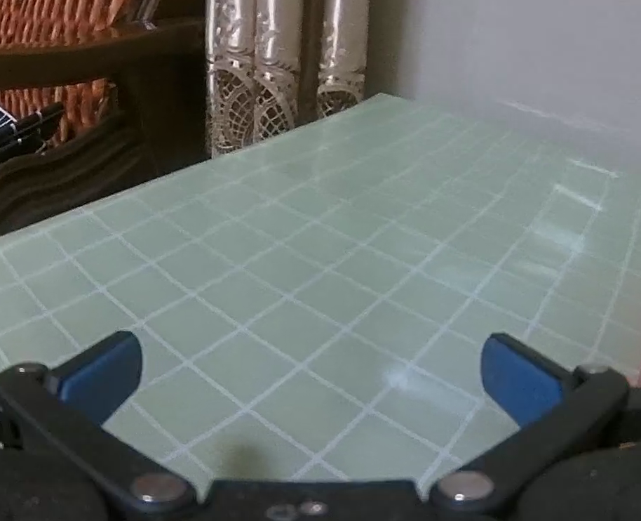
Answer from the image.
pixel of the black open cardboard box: no black open cardboard box in view
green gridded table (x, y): (x=328, y=242)
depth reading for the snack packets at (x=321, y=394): not in view
